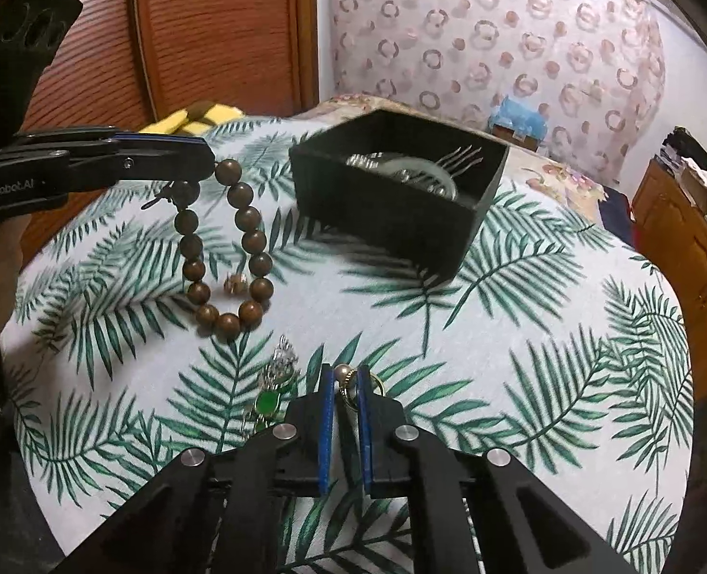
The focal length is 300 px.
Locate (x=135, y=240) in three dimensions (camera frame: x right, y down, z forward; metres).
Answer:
(-0.195, -0.044, 0.211)

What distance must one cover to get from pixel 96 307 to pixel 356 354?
0.201 m

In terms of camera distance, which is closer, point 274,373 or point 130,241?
point 274,373

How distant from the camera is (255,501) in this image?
51 millimetres

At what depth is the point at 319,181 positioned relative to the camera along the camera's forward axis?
0.185 meters

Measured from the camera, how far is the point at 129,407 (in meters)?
0.120

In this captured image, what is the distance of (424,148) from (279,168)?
0.142 m

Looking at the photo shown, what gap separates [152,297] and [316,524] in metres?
0.173

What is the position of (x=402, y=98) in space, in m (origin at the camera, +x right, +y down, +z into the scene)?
(0.353, -1.350, 1.793)

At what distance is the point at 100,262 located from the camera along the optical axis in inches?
7.70

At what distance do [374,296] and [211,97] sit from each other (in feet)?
3.440

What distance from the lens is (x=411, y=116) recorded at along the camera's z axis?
233 millimetres

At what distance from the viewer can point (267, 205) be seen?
23.3cm

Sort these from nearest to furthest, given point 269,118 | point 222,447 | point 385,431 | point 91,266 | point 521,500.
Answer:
point 521,500, point 385,431, point 222,447, point 91,266, point 269,118

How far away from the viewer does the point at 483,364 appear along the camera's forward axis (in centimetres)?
14.4

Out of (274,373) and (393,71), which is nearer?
(274,373)

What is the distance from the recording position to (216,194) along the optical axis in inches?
9.77

